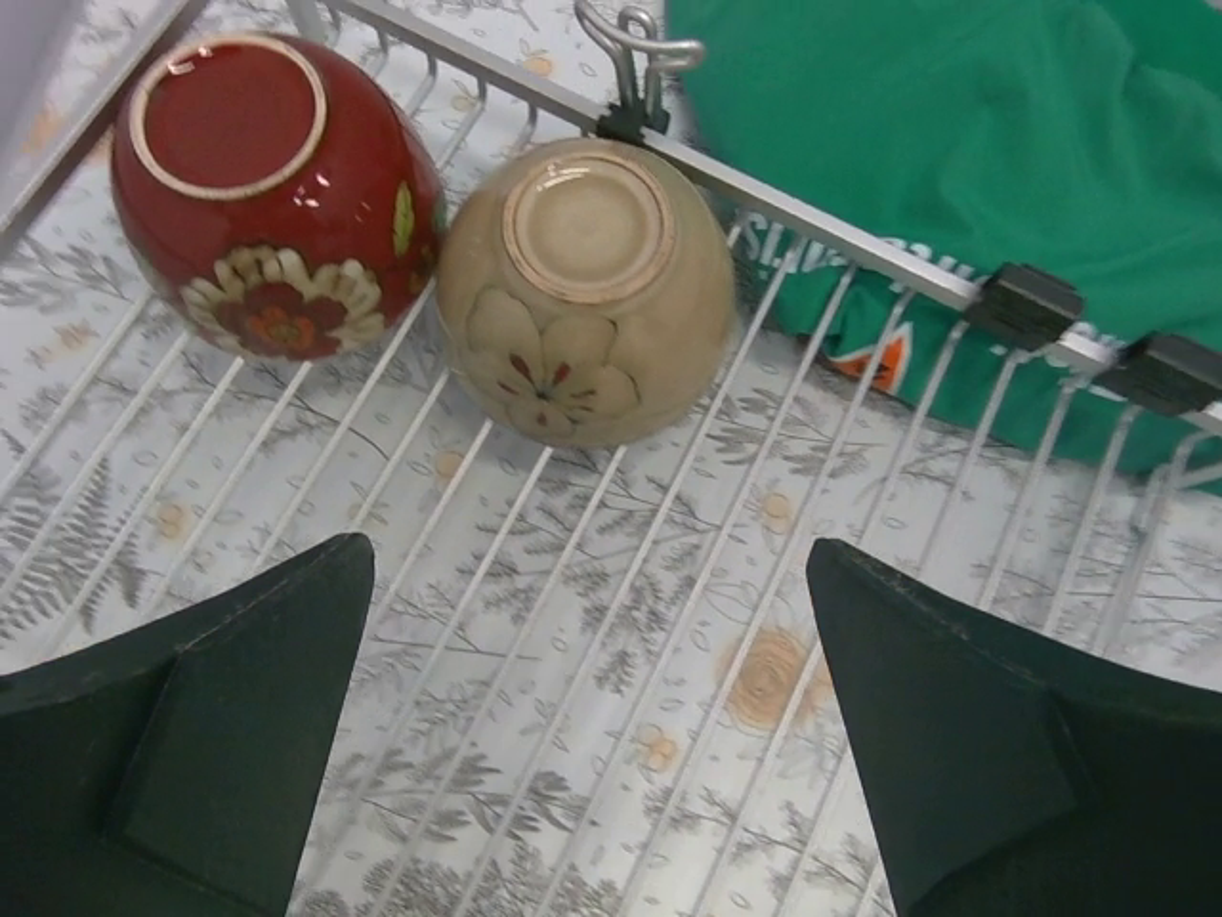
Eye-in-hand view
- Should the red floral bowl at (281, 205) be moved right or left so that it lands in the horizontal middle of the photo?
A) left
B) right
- B
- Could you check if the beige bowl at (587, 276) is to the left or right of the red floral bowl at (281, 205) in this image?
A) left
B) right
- B
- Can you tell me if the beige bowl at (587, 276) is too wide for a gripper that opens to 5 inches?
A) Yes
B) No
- B
